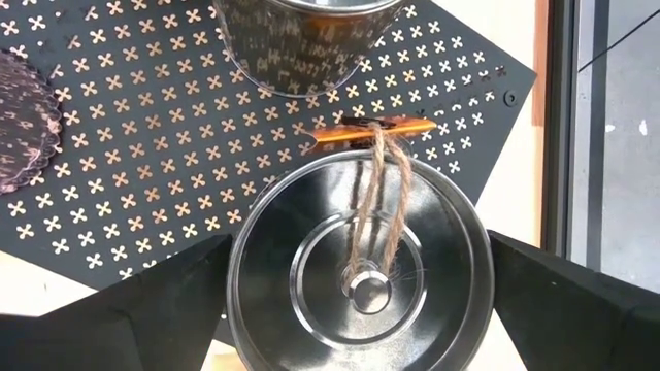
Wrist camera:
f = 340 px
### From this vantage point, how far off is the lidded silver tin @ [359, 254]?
3.8 inches.

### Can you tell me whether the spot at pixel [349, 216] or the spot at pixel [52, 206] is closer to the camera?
The spot at pixel [349, 216].

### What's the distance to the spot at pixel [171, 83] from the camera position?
6.5 inches.

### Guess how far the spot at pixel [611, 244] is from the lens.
54.3 inches.

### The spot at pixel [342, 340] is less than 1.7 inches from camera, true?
No.

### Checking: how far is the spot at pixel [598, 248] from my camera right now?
53.8 inches.

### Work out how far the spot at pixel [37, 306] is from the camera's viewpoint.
10.8 inches.

